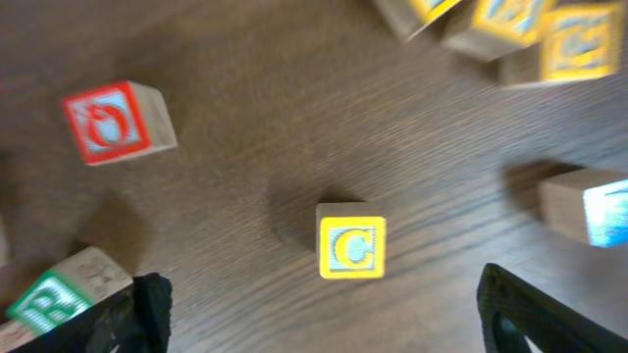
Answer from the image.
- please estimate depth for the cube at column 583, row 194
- ~15.2 cm
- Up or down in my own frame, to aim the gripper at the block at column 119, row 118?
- up
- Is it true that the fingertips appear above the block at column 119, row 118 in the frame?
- no
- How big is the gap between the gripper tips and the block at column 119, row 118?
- ~10.9 cm
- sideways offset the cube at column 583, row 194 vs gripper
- right 13.1 cm
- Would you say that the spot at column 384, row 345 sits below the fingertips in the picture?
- yes
